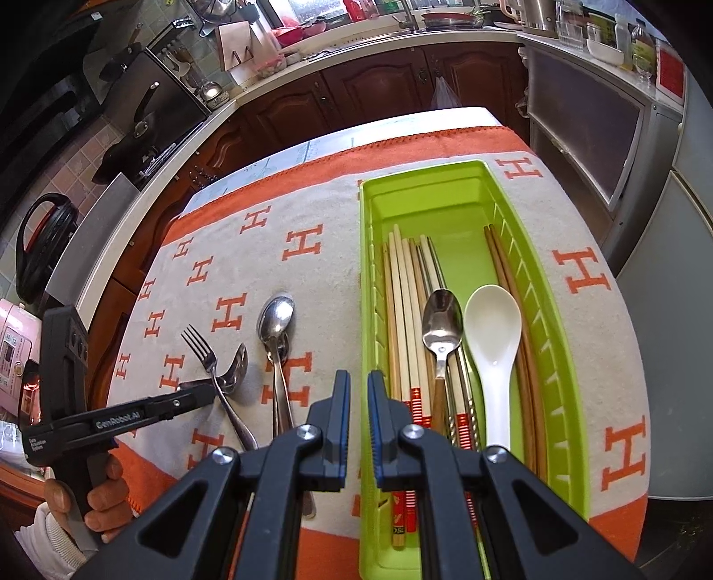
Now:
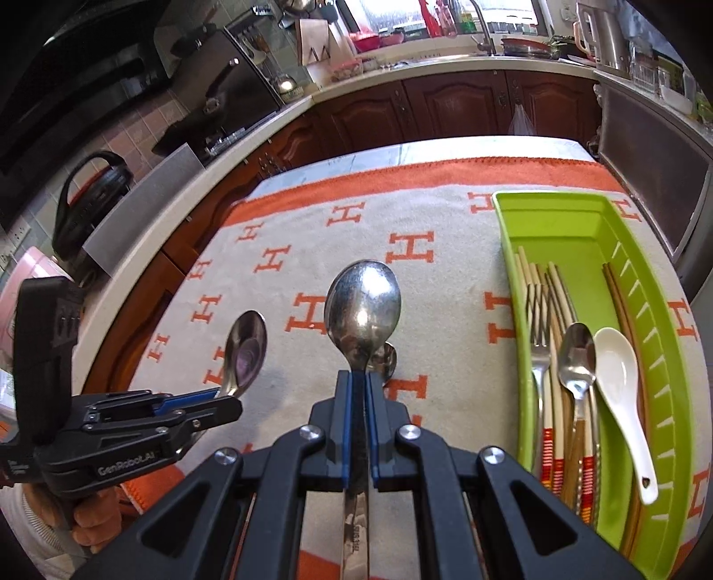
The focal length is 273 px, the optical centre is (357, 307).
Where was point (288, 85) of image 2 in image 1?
[214, 92]
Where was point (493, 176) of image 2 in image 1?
[385, 159]
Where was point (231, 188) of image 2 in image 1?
[167, 205]
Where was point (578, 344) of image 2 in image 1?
[437, 309]
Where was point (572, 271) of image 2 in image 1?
[449, 239]
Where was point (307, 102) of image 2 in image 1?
[231, 107]
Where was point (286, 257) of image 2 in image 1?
[210, 267]
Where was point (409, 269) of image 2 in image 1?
[300, 262]
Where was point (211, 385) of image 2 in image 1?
[168, 389]
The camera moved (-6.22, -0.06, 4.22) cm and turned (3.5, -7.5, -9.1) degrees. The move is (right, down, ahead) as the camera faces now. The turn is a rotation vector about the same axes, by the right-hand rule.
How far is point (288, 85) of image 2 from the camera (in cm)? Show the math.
Same point in image 1: (214, 92)
Lens distortion: too large to triangulate
Estimated depth ~ 85.4 cm
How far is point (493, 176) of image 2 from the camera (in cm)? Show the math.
Same point in image 1: (385, 159)
Lens distortion: too large to triangulate
Estimated depth ~ 28.4 cm
